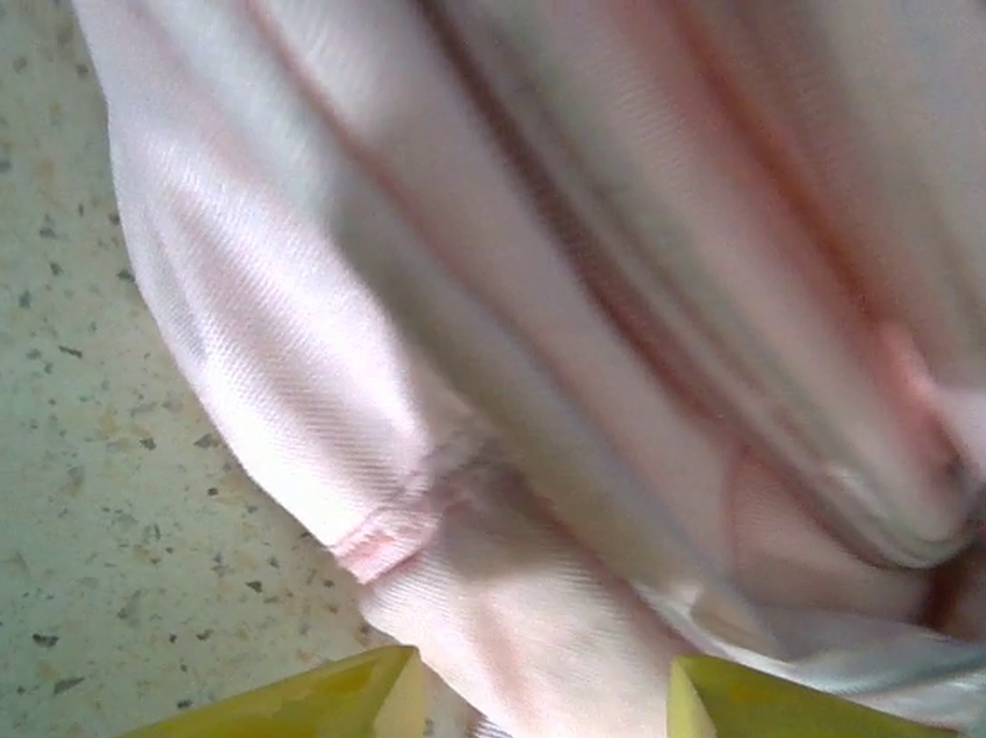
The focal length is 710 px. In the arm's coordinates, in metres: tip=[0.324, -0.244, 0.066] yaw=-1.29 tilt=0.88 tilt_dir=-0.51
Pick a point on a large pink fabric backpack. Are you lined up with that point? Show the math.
Large pink fabric backpack: pixel (519, 374)
Spot straight below the gripper: (471, 666)
Offset right in the picture: about -0.006 m (as if seen from straight overhead; perspective puts the point's pixel right of the landing spot)
Offset up in the picture: about 0.041 m
Picture right, in the arm's axes = (cos(yaw), sin(yaw)) = (cos(-1.29), sin(-1.29)) = (0.277, -0.961)
Picture up, in the arm's axes = (-sin(yaw), cos(yaw)) = (0.961, 0.277)
Move = offset right * picture right + offset up * picture up = -0.006 * (0.277, -0.961) + 0.041 * (0.961, 0.277) = (0.038, 0.017) m
New position = tip + move = (0.324, -0.244) + (0.038, 0.017) = (0.362, -0.227) m
Length of the move = sqrt(0.038^2 + 0.017^2) = 0.042 m
Lined up (within 0.02 m)? 0.042 >= 0.02, so no
